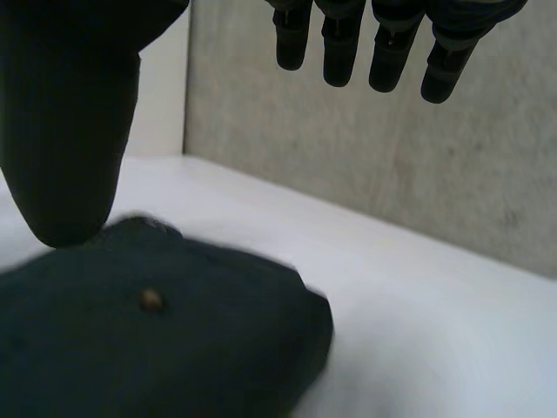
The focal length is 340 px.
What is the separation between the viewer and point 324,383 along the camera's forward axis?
262 millimetres

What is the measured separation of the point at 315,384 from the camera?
10.12 inches

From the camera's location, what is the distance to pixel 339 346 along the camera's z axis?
306 mm
